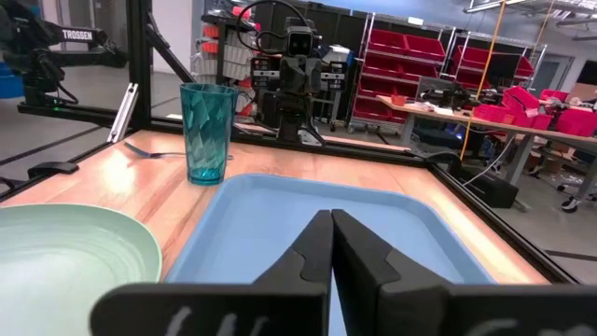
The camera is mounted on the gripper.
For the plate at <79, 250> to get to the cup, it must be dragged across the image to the right.
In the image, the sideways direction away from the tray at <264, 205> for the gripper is right.
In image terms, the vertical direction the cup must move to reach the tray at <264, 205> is down.
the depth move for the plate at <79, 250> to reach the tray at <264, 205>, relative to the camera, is farther
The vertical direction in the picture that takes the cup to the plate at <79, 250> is down.
